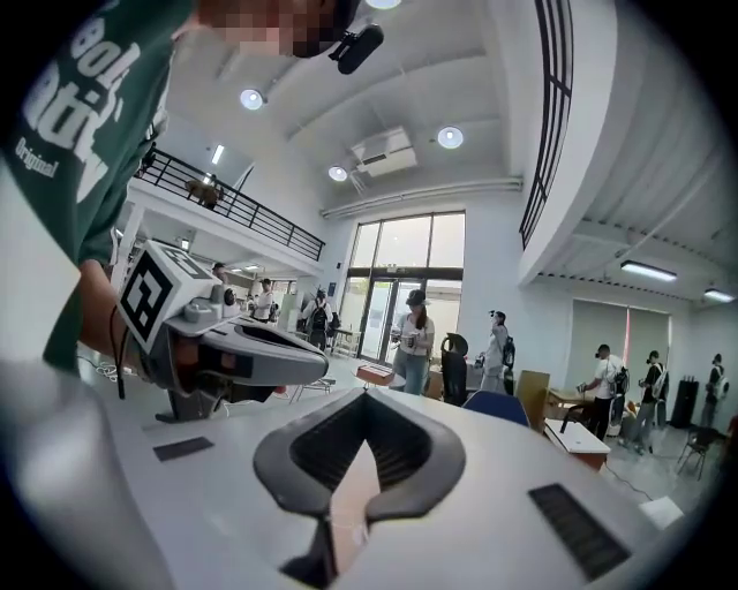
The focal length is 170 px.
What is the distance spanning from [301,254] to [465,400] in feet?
17.292

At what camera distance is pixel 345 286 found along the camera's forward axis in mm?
5346

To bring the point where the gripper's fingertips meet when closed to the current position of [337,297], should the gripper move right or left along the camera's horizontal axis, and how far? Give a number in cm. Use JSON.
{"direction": "left", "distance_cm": 95.1}

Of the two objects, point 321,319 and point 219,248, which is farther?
point 219,248

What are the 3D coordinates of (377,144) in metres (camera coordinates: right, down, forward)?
(0.189, -3.506, 3.114)

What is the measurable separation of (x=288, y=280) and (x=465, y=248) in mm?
5442

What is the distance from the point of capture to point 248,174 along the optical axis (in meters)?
3.135

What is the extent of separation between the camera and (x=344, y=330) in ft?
15.548

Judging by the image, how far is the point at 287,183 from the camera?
4055mm

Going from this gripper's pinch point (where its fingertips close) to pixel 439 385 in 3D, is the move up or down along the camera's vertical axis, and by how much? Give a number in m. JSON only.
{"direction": "down", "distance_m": 1.407}

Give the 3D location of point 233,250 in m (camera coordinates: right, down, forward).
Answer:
(-3.658, -1.378, 3.917)

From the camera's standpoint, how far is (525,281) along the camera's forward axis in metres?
2.526

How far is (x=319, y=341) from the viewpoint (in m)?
3.155

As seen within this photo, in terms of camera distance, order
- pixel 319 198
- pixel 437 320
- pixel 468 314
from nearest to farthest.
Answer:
pixel 468 314, pixel 437 320, pixel 319 198

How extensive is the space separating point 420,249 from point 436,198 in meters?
1.432

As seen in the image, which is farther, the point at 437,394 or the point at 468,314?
the point at 468,314

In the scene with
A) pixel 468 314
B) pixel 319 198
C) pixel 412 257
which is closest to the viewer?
pixel 468 314

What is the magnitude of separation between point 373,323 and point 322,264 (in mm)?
2754

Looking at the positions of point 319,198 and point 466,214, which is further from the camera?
point 319,198

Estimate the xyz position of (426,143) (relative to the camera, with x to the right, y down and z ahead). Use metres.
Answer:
(1.310, -3.648, 3.097)

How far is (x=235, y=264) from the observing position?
4761mm

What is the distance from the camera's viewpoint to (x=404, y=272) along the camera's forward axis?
445.6 cm

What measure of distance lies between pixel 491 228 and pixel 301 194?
517.5 centimetres

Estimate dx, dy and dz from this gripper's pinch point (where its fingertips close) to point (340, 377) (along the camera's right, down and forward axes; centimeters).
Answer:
(-53.6, 140.1, 305.8)

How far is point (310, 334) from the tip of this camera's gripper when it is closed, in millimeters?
3211

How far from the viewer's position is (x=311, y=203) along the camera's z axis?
16.378ft

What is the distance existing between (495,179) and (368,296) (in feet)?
14.078
